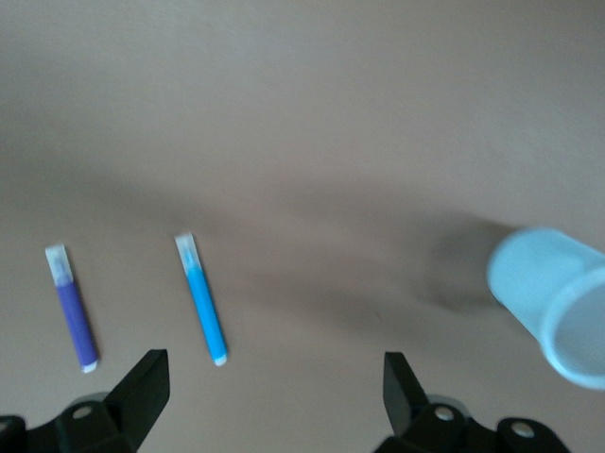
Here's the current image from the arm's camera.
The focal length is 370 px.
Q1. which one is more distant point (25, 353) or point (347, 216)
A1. Point (25, 353).

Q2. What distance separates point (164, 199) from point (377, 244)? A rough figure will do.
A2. 19 cm.

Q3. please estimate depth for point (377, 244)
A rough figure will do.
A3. 33 cm.

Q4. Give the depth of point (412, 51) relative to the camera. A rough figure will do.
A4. 28 cm.

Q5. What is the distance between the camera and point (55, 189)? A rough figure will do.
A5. 32 cm.

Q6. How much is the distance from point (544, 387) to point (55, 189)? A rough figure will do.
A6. 50 cm.

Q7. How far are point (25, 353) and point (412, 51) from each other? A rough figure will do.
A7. 47 cm.

